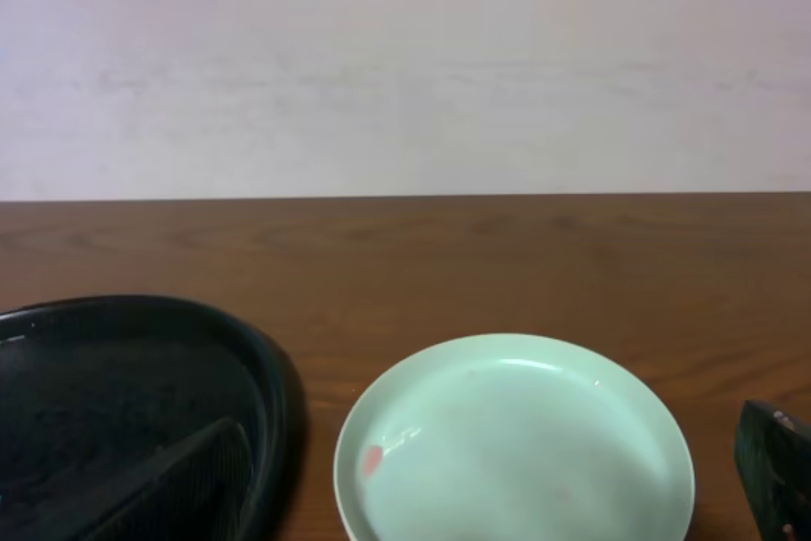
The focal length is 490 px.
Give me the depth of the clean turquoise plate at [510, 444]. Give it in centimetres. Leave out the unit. 29.4
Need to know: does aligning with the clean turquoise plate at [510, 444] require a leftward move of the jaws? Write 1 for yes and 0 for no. 0
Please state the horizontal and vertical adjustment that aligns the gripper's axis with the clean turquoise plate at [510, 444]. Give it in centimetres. right by 1.8, down by 14.6
